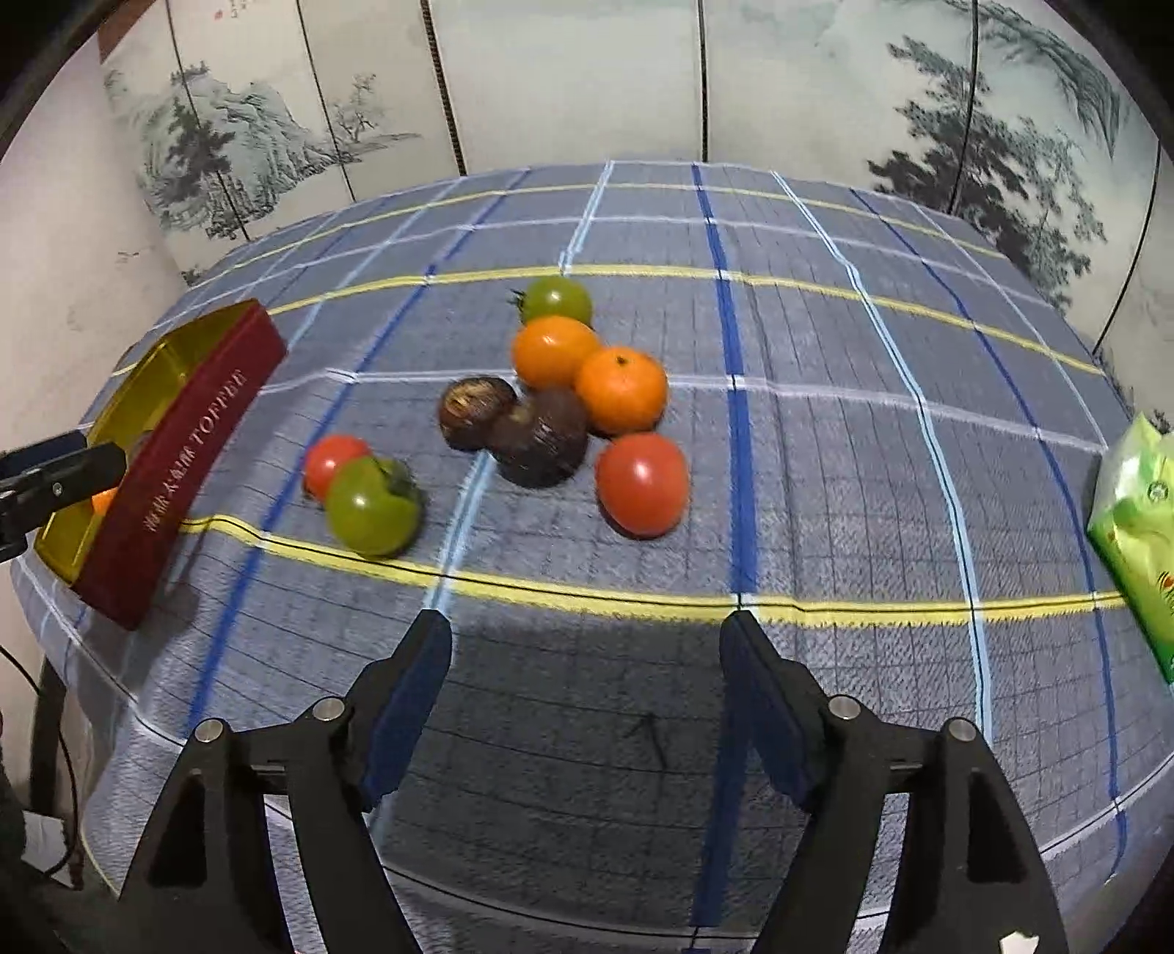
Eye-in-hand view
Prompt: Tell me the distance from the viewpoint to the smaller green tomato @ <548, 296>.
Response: 20.4 cm or so.

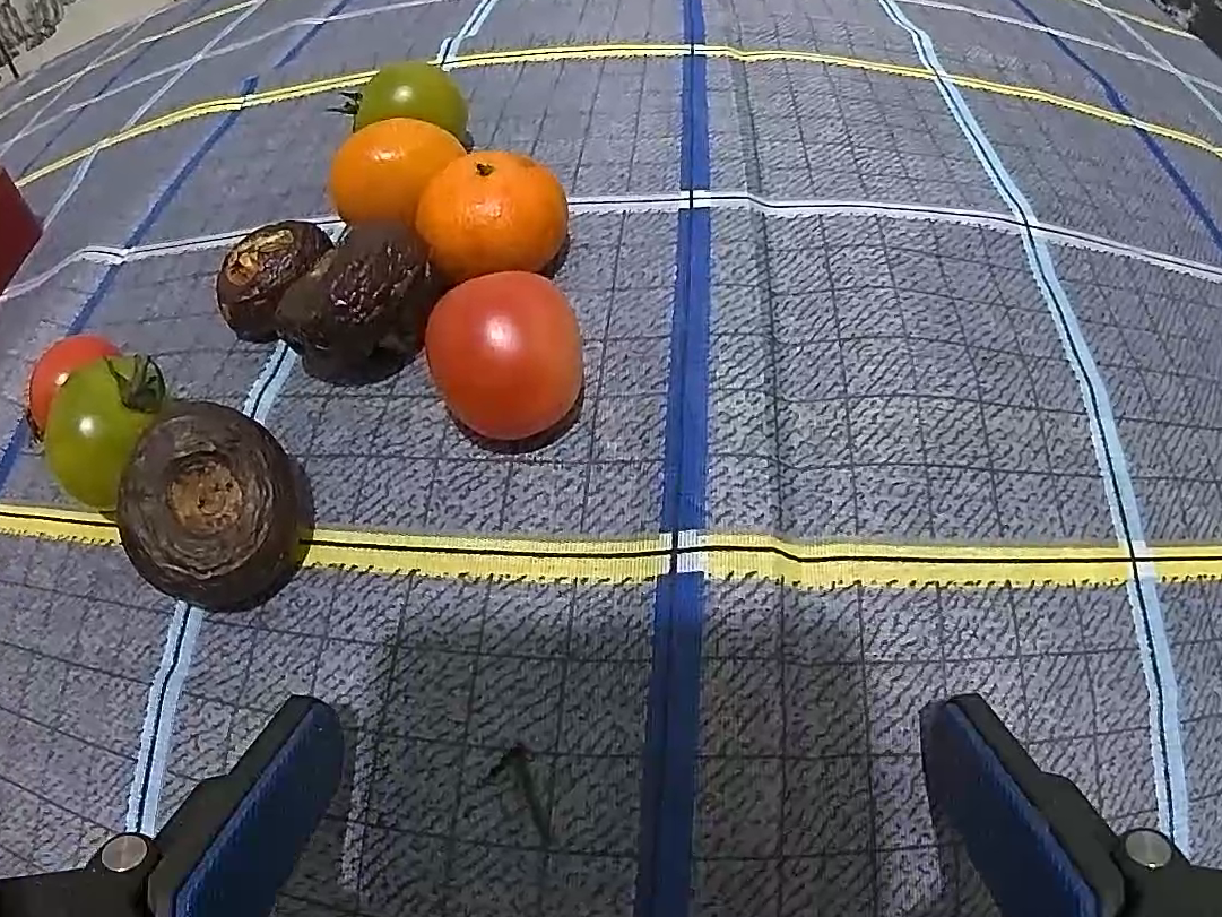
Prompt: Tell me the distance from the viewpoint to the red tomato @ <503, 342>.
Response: 12.6 cm or so.

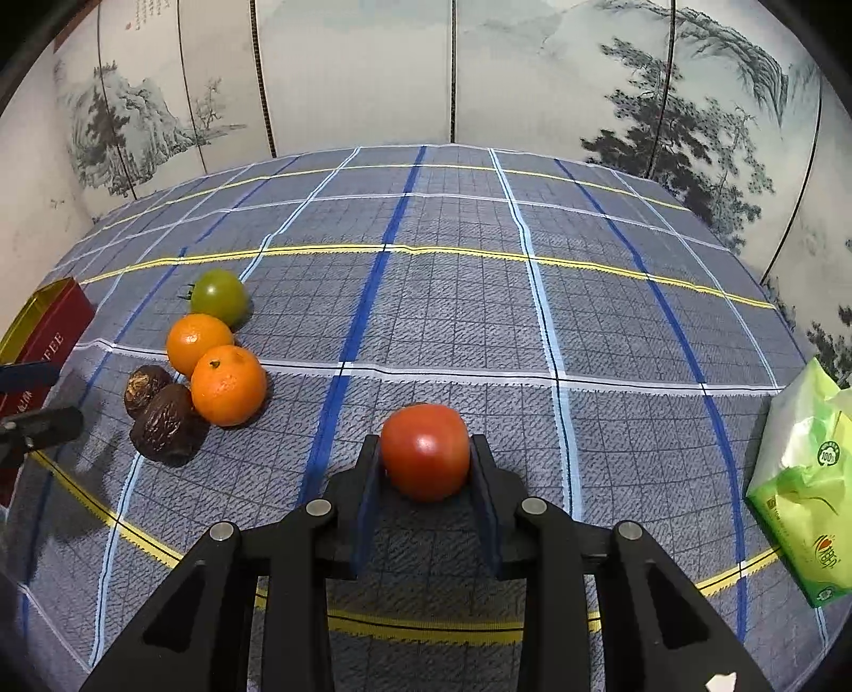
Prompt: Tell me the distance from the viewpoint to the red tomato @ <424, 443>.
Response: 10.1 cm or so.

